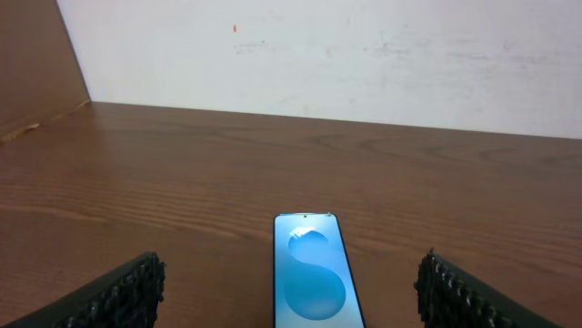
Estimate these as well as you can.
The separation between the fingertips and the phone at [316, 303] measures 7 inches.
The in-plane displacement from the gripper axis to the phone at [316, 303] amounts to 1 inch right and 6 inches down.
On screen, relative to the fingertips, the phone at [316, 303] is lower.
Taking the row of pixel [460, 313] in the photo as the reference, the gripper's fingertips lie above it.
